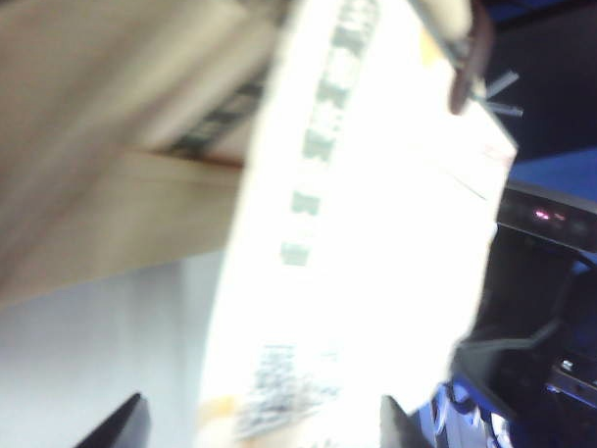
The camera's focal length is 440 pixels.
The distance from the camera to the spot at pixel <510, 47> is 53.3 cm.
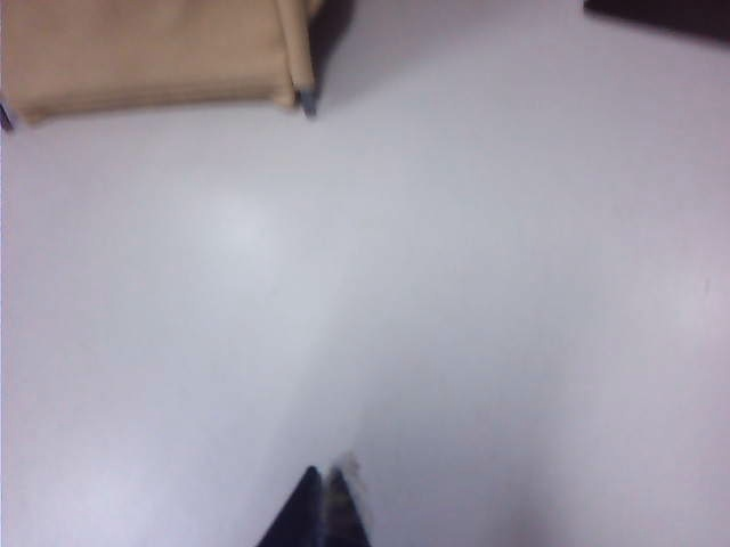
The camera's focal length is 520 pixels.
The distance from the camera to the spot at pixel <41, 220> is 24.6 cm.
